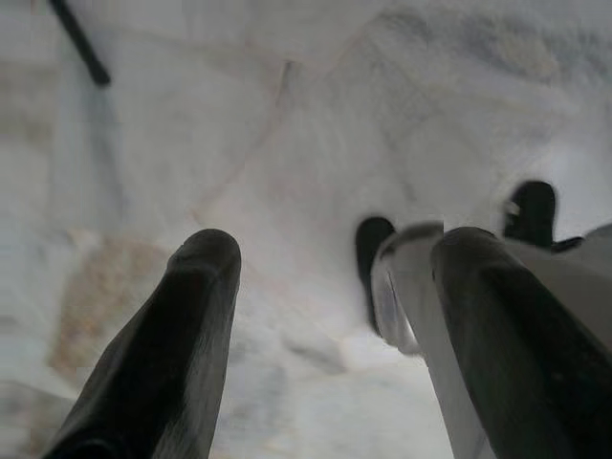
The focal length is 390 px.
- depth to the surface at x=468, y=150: 57.5 centimetres.
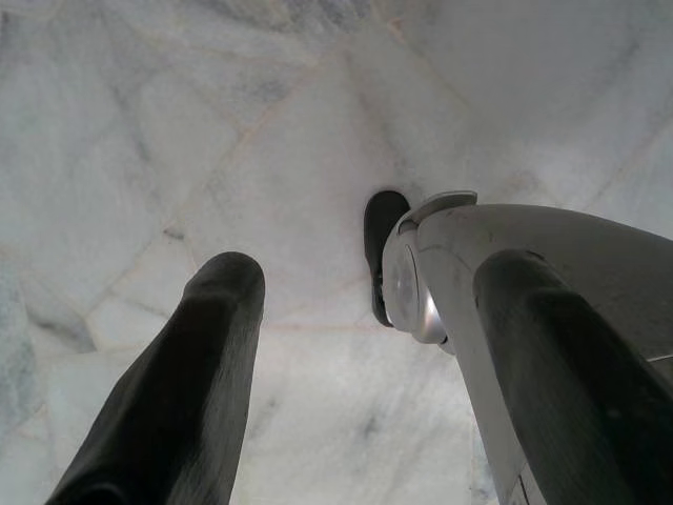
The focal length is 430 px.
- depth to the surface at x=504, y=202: 58.4 centimetres.
